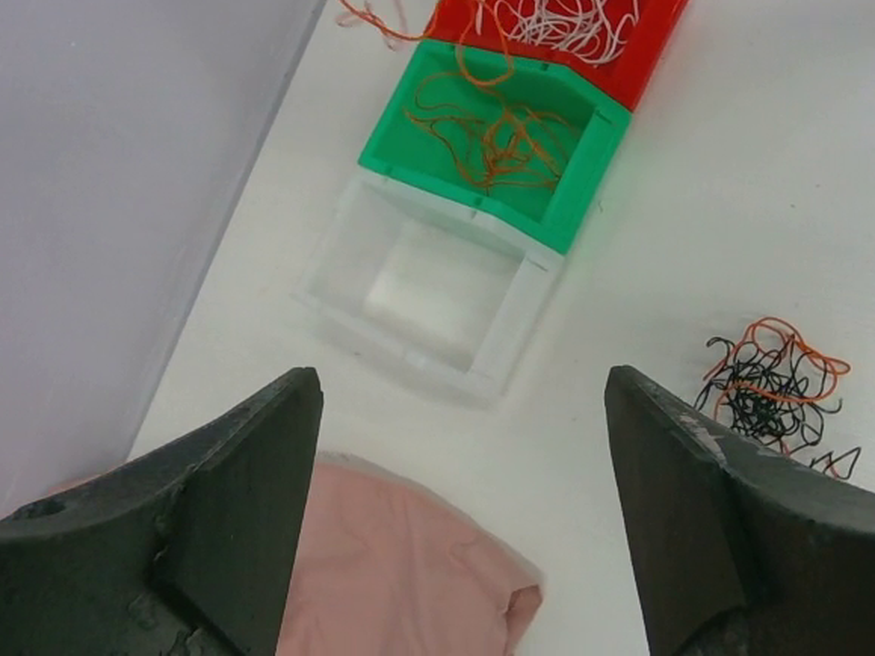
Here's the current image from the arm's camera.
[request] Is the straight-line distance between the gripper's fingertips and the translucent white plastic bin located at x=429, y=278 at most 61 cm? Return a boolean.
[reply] True
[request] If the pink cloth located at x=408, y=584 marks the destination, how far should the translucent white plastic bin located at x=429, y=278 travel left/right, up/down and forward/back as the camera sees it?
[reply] Left: 1.0 cm; down: 22.8 cm; back: 8.6 cm.
